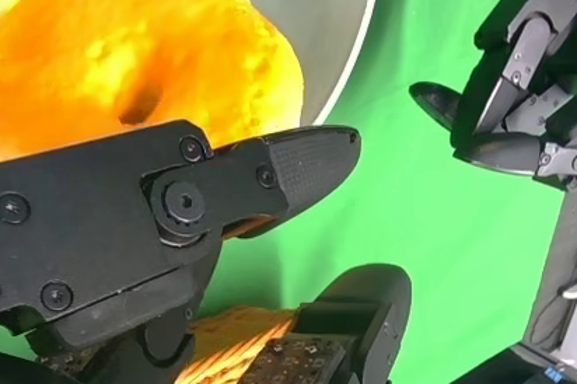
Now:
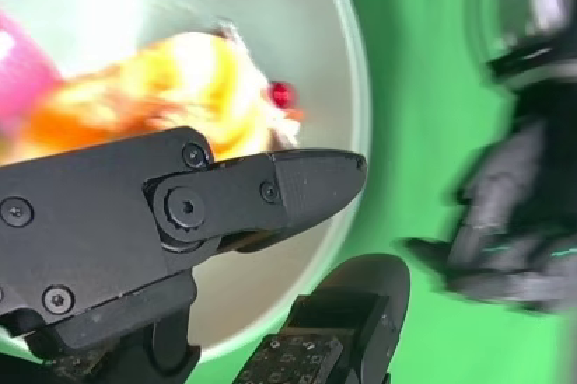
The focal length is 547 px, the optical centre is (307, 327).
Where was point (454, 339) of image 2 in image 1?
[454, 186]
